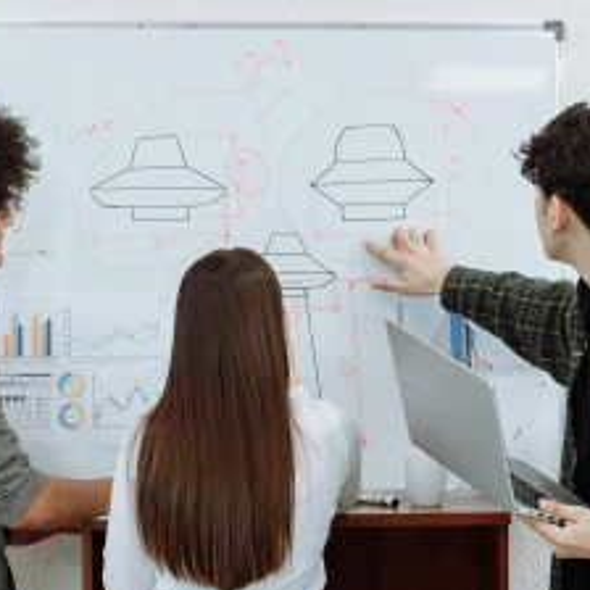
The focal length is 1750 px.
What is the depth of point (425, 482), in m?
2.69
